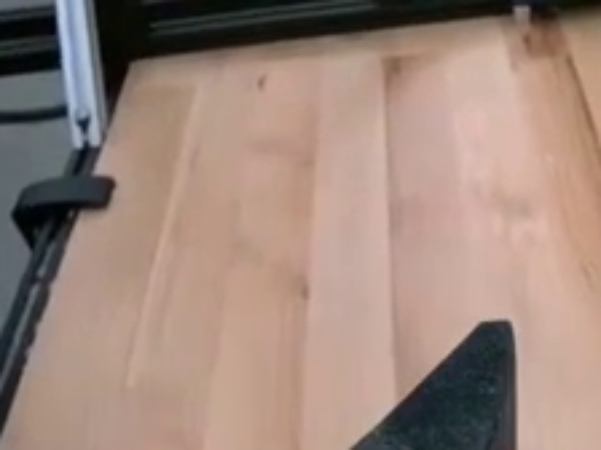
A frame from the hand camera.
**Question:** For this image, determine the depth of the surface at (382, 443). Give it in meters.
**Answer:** 0.074 m

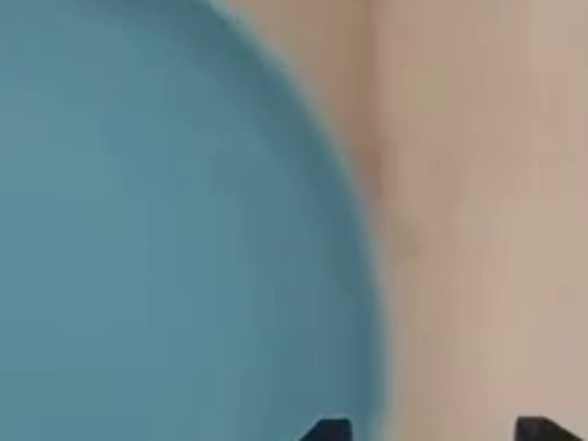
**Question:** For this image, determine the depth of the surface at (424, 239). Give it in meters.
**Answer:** 0.229 m

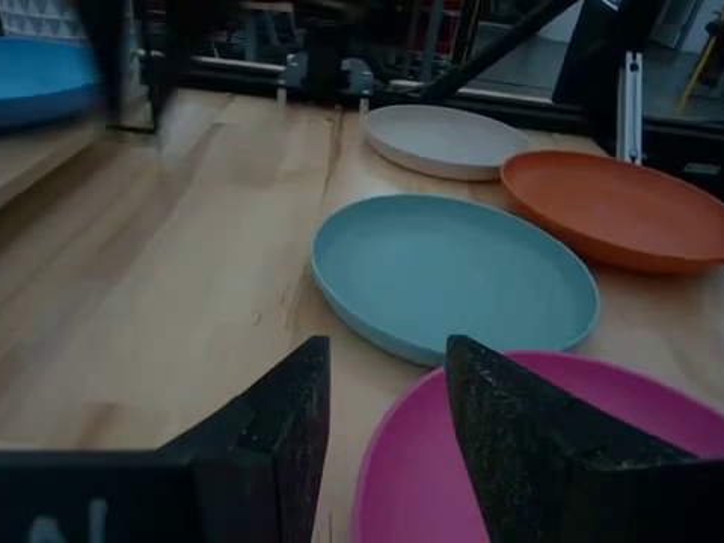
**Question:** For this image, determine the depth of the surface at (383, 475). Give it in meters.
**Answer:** 0.193 m

